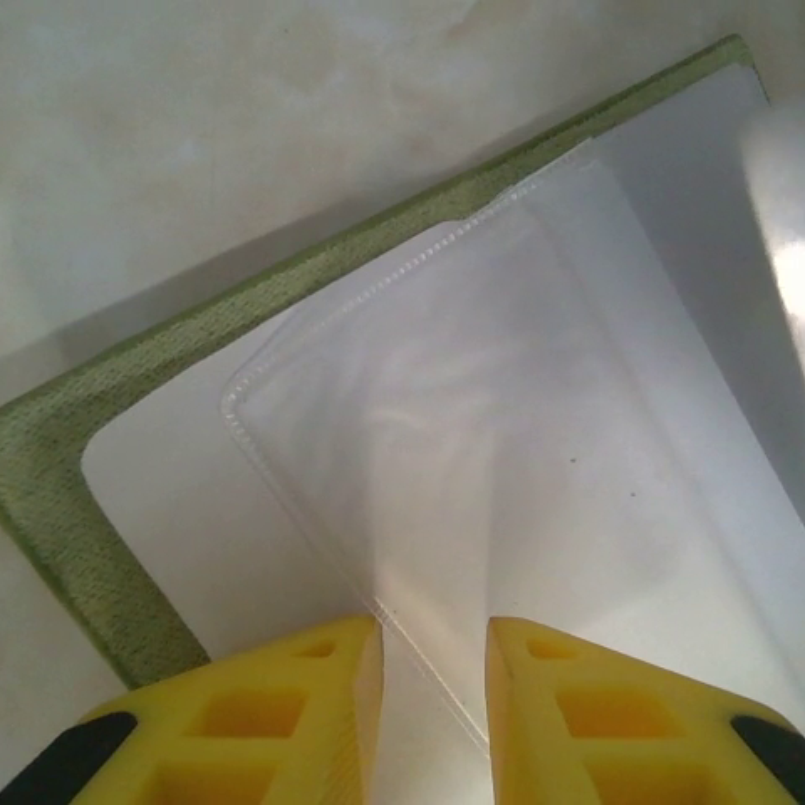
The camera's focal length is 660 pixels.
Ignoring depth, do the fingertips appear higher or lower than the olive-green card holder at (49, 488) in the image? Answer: Lower.
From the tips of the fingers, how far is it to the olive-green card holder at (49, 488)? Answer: About 54 mm.
